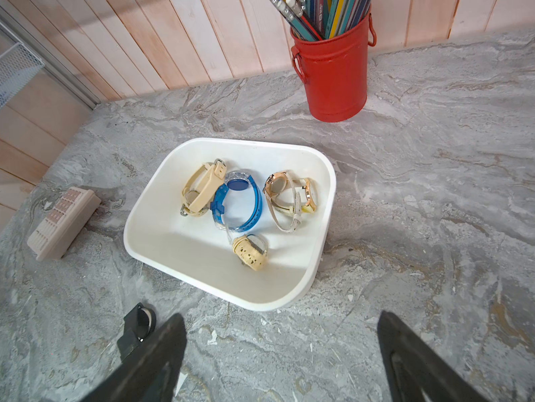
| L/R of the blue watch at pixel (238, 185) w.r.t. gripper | left |
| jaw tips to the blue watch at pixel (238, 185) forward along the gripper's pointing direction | 23.1 centimetres |
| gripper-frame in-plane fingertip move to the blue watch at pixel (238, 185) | 6.8 centimetres left / 3.9 centimetres down |
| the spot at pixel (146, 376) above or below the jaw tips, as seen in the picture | below |
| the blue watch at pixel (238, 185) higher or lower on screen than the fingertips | higher |
